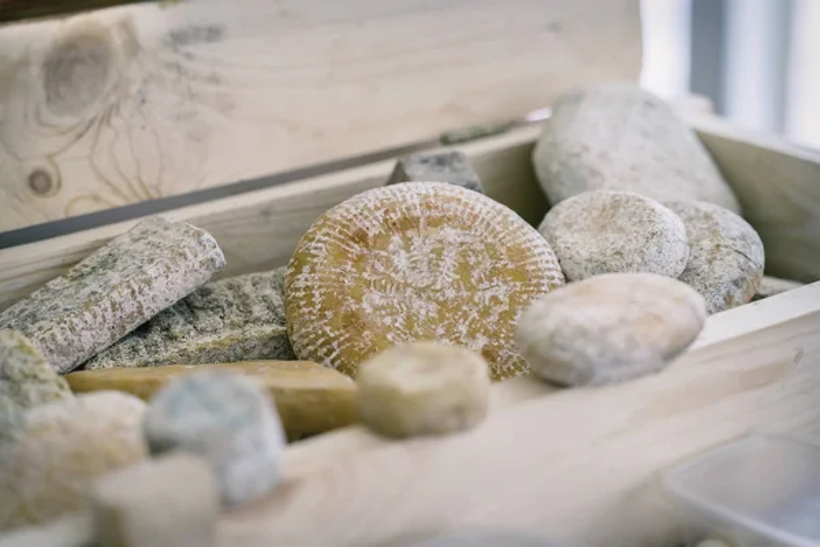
Query: How big is the pale yellow cheese crust at (416, 275) along its longest side? In meters, please.
Result: 0.169 m
Query: How wide is the knot in wood at (77, 71), so I know how far to open the claw? In meters, please.
Result: 0.044 m
Query: How far does the knot in wood at (77, 71) extend at its longest? In meters, please.
Result: 0.065 m
Query: Give me the depth of the pale yellow cheese crust at (416, 275). In meters, please.
Result: 0.894 m
